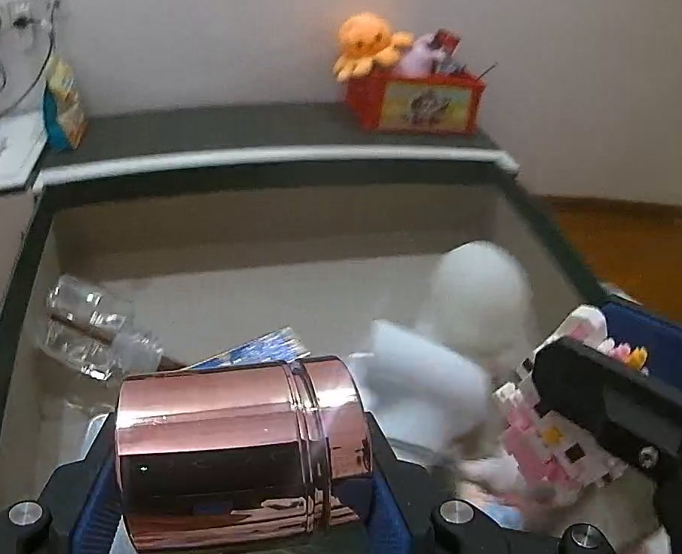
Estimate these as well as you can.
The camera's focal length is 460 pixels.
Question: please estimate depth for the spot at (142,404)
A) 56 mm
B) 26 mm
C) 83 mm
D) 38 mm
Answer: C

Question: What distance separates the spot at (377,402) from the spot at (600,249)?
A) 1814 mm
B) 10979 mm
C) 3306 mm
D) 6025 mm
Answer: A

Question: How much farther than the spot at (93,74) is the spot at (600,249) from the camera?
A) 638 mm
B) 375 mm
Answer: A

